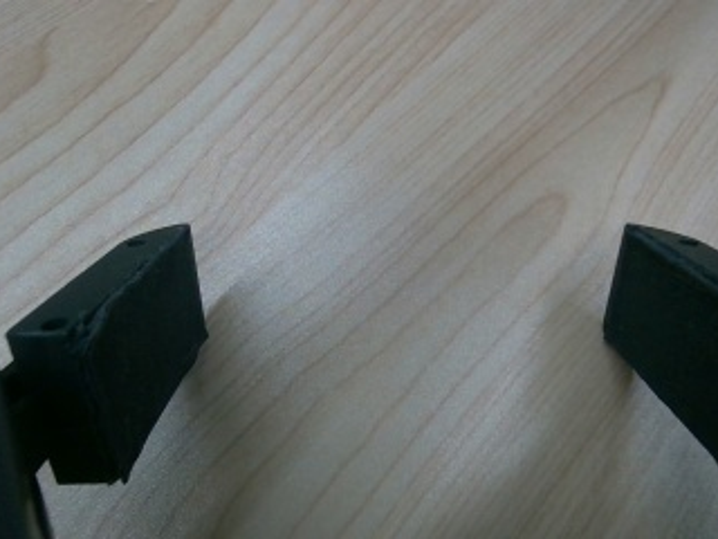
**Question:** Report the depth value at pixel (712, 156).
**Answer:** 11.7 centimeters

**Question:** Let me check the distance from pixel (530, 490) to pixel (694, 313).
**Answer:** 4.4 centimeters

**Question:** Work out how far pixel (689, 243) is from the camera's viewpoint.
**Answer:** 7.6 centimeters

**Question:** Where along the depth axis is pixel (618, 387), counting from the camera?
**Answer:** 9.6 centimeters

